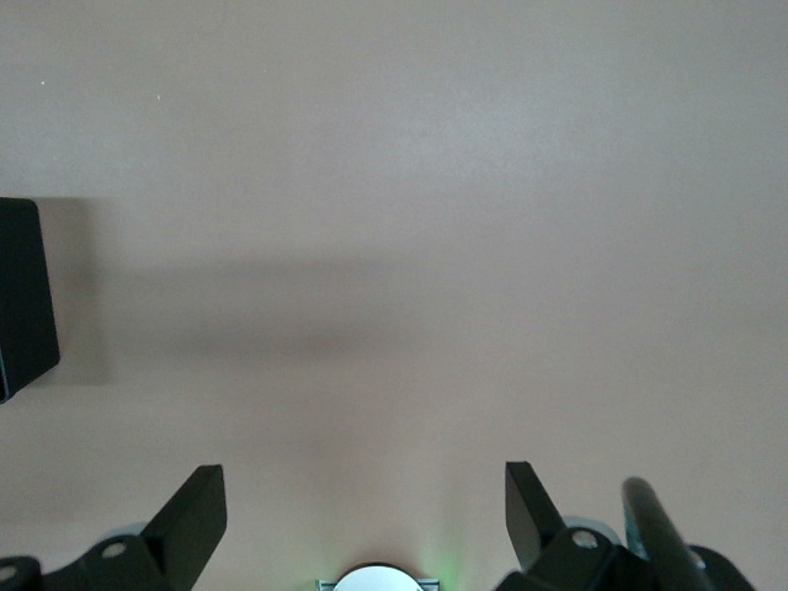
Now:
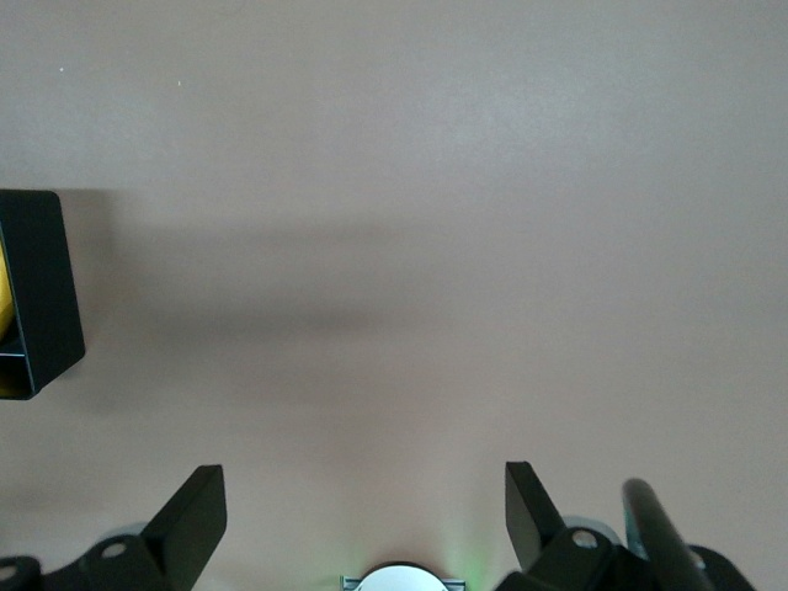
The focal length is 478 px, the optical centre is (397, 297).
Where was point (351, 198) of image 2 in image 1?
[324, 206]
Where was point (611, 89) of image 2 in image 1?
[562, 104]
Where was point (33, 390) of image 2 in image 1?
[7, 394]
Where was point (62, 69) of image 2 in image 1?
[43, 83]
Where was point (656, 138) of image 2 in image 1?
[604, 149]
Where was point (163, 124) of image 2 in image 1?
[142, 136]
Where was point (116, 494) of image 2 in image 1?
[88, 505]
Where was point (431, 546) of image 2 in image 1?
[406, 546]
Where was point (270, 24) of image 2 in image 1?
[246, 42]
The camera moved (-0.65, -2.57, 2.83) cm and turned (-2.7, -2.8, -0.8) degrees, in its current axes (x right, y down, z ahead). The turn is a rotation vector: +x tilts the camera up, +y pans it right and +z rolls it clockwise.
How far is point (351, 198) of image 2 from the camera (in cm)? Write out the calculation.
Same point in image 1: (324, 206)
Lens distortion: small
Corrected for the turn = (324, 206) rotated by (2.7, 2.8, 0.8) degrees = (349, 182)
Disparity in y = 182 - 198 = -16 px
Pixels from centre = 182 - 297 = -115 px
Depth = (focal length * move down - pixels from centre * move ahead) / disparity = (478 * (-2.57) - (-115) * 2.83) / (-16) = (-1228.46 - (-325.45)) / (-16) = -903.01 / (-16) = 56.4 cm
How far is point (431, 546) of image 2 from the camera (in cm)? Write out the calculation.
Same point in image 1: (406, 546)
Lens distortion: small
Corrected for the turn = (406, 546) rotated by (2.7, 2.8, 0.8) degrees = (426, 519)
Disparity in y = 519 - 546 = -27 px
Pixels from centre = 519 - 297 = 222 px
Depth = (focal length * move down - pixels from centre * move ahead) / disparity = (478 * (-2.57) - 222 * 2.83) / (-27) = (-1228.46 - 628.26) / (-27) = -1856.72 / (-27) = 68.8 cm
